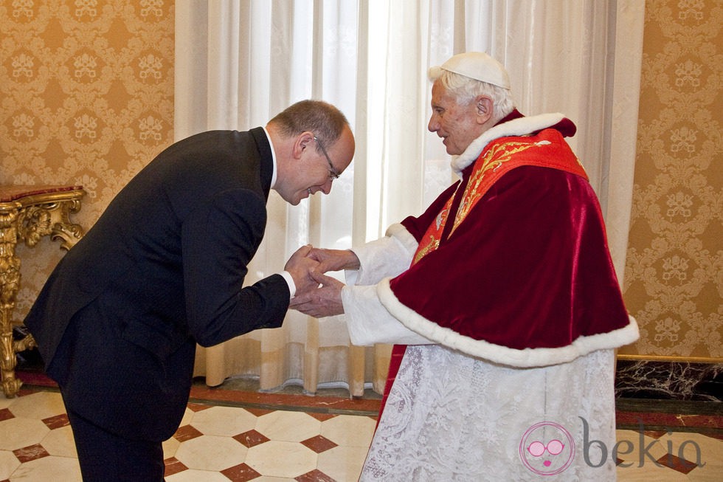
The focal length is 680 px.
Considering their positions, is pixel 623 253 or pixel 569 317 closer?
pixel 569 317

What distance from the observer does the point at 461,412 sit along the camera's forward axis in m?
1.89

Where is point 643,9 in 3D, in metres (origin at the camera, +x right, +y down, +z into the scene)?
(1.48, -1.22, 3.60)

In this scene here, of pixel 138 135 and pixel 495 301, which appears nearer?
pixel 495 301

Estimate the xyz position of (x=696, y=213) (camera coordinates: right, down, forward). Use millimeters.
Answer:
(1923, -157, 3926)

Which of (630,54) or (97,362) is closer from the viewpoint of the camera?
(97,362)

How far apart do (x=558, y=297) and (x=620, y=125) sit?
2239mm

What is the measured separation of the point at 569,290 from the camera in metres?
1.81

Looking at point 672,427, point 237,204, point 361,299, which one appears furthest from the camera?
point 672,427

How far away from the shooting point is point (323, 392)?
399 centimetres

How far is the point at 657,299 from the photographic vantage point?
4.00 meters

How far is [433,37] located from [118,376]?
2782mm

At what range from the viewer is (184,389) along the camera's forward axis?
1.80m

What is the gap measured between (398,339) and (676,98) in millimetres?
2814

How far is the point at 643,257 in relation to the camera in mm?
3973

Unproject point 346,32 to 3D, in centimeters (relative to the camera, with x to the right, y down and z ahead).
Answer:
(-8, -117, 384)

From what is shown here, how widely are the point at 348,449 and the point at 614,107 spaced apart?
2.27 metres

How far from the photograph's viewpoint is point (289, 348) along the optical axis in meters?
4.10

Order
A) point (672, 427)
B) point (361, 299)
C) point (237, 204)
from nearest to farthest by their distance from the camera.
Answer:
point (237, 204) → point (361, 299) → point (672, 427)

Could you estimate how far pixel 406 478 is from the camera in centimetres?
193

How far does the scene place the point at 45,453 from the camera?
306 cm

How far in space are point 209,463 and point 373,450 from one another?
1.35m

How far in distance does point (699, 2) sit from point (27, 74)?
390 cm
